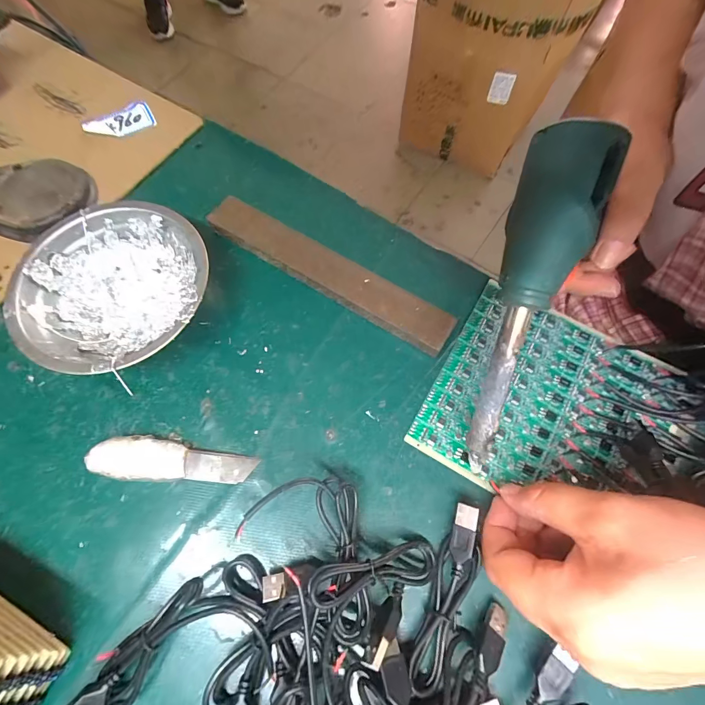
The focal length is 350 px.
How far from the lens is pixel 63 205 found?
0.278 m

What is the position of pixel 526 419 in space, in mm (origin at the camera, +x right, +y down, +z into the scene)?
(119, 46, 238)

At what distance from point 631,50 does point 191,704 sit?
0.518 metres

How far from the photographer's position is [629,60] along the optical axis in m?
0.262

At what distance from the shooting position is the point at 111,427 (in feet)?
0.774

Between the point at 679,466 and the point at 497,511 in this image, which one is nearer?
the point at 497,511

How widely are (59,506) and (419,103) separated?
3.974 feet

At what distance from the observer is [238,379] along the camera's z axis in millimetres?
249

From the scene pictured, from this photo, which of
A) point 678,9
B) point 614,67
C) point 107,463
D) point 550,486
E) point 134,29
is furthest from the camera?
point 134,29

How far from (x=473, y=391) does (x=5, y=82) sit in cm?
48.8

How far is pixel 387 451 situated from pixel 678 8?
1.196ft

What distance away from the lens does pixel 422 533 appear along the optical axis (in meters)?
0.215

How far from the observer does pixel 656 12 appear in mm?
253

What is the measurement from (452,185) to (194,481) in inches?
47.97

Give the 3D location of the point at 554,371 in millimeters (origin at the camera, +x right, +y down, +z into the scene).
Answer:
(145, 14, 249)

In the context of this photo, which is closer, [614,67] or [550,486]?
[550,486]

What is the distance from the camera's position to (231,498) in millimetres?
220

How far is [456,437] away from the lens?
234 millimetres

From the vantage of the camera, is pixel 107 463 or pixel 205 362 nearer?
pixel 107 463

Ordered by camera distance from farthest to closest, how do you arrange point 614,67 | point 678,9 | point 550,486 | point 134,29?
point 134,29 → point 614,67 → point 678,9 → point 550,486

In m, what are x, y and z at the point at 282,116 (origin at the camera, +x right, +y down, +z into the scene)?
(-0.210, -0.713, 1.047)

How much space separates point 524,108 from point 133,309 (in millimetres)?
1293

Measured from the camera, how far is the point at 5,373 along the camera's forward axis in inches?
9.67
